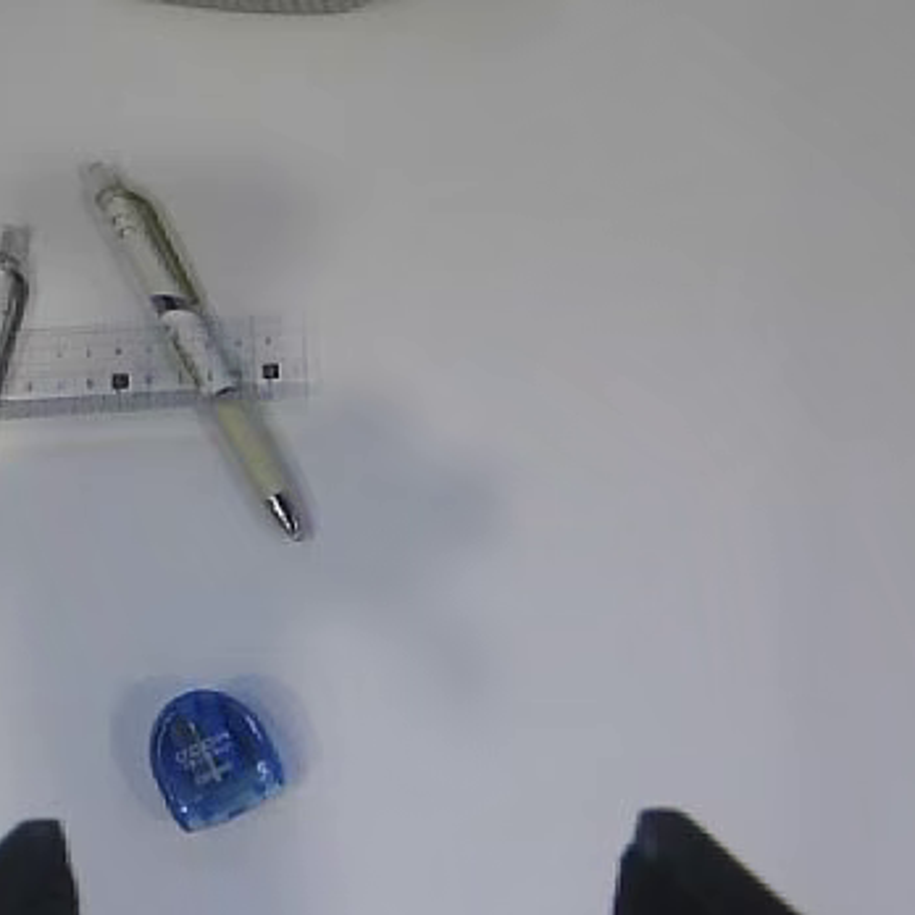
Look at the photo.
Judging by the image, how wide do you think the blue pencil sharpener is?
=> 3.6 centimetres
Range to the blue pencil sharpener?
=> 39.3 centimetres
